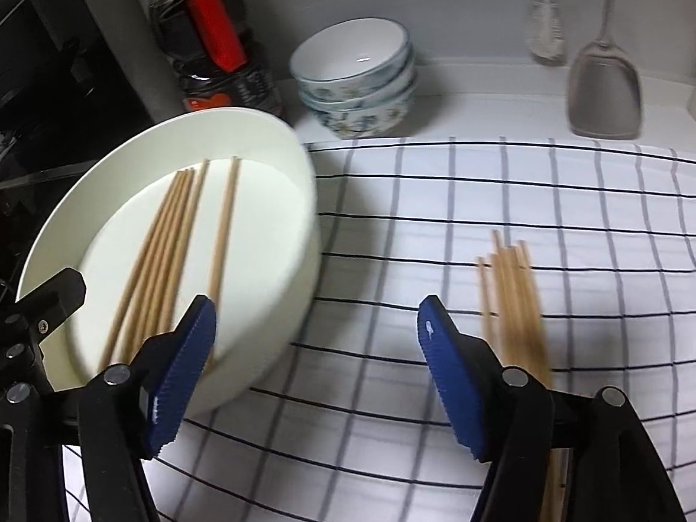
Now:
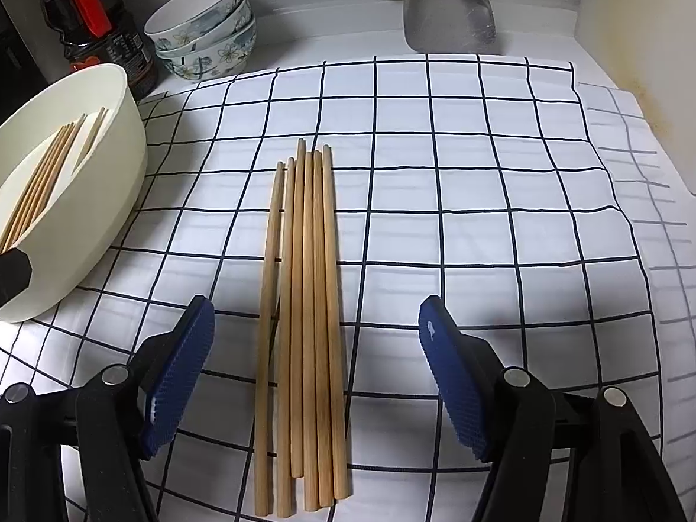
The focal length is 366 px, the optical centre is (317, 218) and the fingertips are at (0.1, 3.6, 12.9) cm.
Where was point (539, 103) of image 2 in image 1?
[682, 199]
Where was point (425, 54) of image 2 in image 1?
[594, 141]
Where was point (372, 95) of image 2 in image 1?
[553, 184]
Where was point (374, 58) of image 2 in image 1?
[551, 140]
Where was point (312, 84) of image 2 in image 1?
[493, 164]
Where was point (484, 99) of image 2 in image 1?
[643, 194]
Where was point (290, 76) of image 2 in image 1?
[468, 150]
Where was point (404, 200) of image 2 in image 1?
[595, 304]
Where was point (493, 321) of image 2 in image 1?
[657, 413]
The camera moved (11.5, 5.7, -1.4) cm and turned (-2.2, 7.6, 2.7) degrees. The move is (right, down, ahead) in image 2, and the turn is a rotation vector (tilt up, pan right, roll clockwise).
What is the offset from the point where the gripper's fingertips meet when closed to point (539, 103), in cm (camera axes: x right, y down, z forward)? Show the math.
Same point in image 1: (682, 199)
Lens distortion: too large to triangulate
Depth by eye ~ 26.1 cm
Right of the camera ~ 19.1 cm
Down from the camera ~ -9.9 cm
From the fingertips = (right, down, depth) - fingertips = (19.1, -9.9, 26.1) - (0.1, 3.6, 12.9) = (19.0, -13.5, 13.2) cm
Between the fingers? no
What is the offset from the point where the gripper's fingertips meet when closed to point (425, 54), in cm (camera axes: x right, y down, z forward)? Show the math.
Same point in image 1: (594, 141)
Lens distortion: too large to triangulate
Depth by eye ~ 29.5 cm
Right of the camera ~ 9.8 cm
Down from the camera ~ -14.7 cm
From the fingertips = (right, down, depth) - fingertips = (9.8, -14.7, 29.5) - (0.1, 3.6, 12.9) = (9.7, -18.3, 16.6) cm
Between the fingers? no
